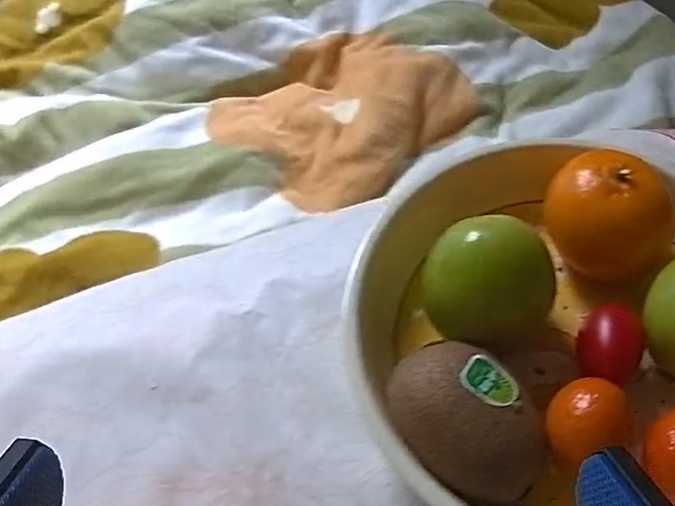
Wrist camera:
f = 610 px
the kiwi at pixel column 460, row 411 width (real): 4 centimeters
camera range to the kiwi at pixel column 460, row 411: 19 centimeters
